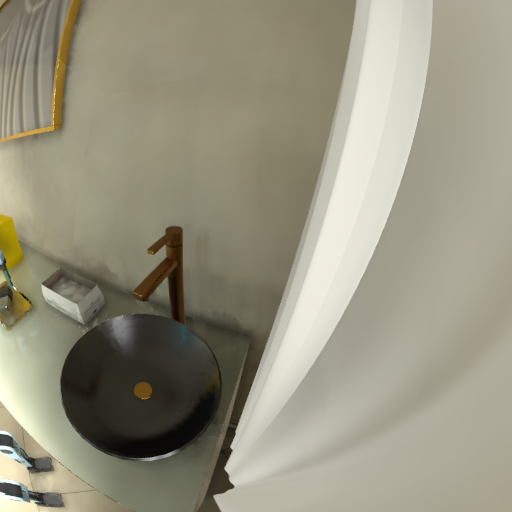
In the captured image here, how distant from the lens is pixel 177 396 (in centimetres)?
41.8

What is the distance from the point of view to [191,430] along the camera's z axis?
322 millimetres

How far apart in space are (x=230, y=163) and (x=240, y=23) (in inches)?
11.20

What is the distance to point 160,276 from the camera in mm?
396

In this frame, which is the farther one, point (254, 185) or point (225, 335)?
point (225, 335)

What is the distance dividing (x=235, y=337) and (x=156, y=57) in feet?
2.326

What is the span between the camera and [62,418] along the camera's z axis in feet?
0.946

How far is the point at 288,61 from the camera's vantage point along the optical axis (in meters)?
0.295

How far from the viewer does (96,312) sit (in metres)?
0.567

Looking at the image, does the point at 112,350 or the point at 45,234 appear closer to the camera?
the point at 112,350

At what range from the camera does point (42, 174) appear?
1.692ft

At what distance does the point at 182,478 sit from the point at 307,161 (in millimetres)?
637

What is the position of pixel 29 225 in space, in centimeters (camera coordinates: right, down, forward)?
(-98.9, -13.3, 66.2)

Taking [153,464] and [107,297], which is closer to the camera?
[153,464]

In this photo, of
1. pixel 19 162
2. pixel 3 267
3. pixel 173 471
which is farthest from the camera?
pixel 19 162

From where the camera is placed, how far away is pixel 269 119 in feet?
1.170

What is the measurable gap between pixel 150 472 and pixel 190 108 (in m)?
0.702

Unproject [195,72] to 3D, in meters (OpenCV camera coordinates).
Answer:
(-0.113, -0.344, 0.329)

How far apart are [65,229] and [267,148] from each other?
0.717 m

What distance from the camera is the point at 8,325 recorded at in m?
0.399

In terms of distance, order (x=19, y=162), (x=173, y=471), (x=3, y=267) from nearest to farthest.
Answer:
(x=173, y=471) < (x=3, y=267) < (x=19, y=162)

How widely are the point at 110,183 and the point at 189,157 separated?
0.242 meters

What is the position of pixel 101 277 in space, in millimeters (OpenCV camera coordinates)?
(-527, 73, 668)
